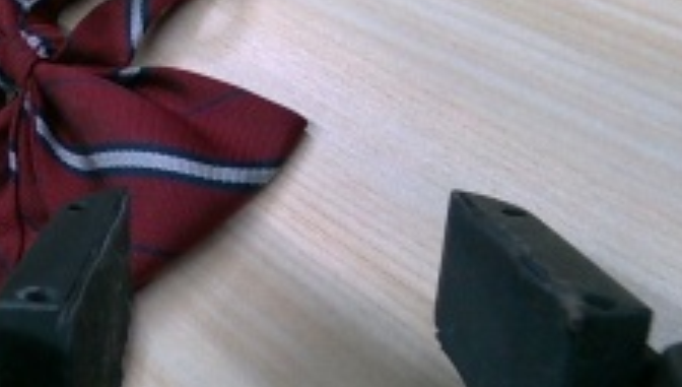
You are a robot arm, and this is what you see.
The estimated depth of the spot at pixel (x=424, y=214) from the camera is 135 mm.
The depth of the spot at pixel (x=13, y=220) is 143 mm.
From the viewpoint of this photo, the spot at pixel (x=299, y=153) is 143 mm away.
Between the spot at pixel (x=13, y=105) and the spot at pixel (x=372, y=330), the object deeper in the scene is the spot at pixel (x=13, y=105).
The 3D distance between the spot at pixel (x=13, y=220) and the spot at pixel (x=604, y=56) comes to 132 mm.
From the look of it, the spot at pixel (x=147, y=321) is 132 mm from the camera.
The photo places the spot at pixel (x=604, y=56) at a depth of 144 mm.
